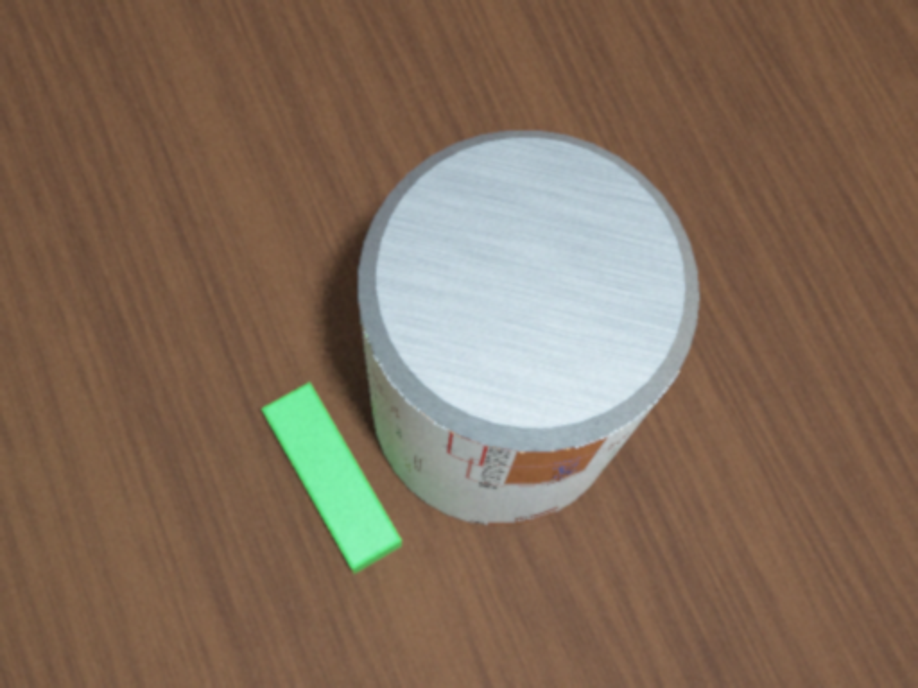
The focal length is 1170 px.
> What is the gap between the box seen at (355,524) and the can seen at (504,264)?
0.9 cm
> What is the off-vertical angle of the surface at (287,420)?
90°
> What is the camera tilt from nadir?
18°
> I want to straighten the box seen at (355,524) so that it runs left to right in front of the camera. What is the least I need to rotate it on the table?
59°
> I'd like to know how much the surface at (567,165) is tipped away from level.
0°
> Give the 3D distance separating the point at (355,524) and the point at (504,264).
11.0 cm
